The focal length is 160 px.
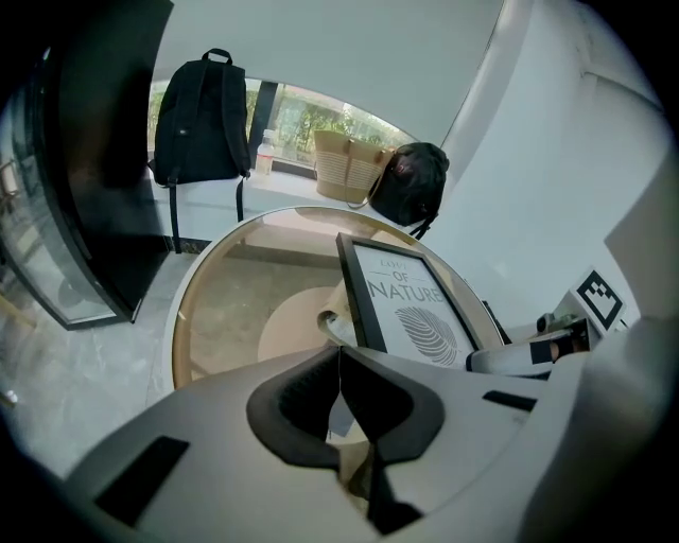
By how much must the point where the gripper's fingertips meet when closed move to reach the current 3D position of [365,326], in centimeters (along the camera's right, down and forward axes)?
(1.3, -0.8, 1.2)

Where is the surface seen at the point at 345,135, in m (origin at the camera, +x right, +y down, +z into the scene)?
(0.023, -0.522, 0.521)

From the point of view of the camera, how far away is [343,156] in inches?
22.30

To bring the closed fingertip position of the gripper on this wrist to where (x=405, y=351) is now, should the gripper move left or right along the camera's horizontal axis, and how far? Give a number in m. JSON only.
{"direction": "right", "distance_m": 0.048}

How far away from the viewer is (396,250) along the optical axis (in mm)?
201

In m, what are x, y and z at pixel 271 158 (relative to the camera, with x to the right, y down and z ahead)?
(-0.282, -0.457, 0.559)

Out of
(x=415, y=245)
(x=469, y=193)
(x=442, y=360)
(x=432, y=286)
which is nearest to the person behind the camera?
(x=442, y=360)

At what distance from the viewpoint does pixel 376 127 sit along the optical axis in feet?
2.424

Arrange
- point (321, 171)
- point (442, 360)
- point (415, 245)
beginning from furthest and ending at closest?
point (321, 171) > point (415, 245) > point (442, 360)

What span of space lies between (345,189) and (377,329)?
2.196 ft

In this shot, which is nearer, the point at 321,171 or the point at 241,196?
the point at 241,196

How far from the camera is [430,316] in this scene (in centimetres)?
14.6

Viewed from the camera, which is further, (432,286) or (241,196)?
(241,196)

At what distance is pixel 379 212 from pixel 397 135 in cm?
48.1

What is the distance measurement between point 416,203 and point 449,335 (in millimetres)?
654

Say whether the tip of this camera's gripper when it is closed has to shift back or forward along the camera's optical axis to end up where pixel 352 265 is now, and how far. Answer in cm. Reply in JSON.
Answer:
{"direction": "forward", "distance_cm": 4.4}

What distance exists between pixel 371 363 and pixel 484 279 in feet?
5.747

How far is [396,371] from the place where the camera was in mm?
68

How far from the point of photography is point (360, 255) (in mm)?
170

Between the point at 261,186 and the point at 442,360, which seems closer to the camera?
the point at 442,360

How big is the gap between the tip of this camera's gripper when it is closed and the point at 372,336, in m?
0.021

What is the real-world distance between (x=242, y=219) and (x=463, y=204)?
1143 millimetres

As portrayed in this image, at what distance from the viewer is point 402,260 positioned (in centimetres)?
19.5

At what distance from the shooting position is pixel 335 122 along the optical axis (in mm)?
719

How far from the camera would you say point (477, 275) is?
1223 millimetres

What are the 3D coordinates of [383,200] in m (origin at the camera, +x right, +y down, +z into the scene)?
(0.209, -0.323, 0.716)
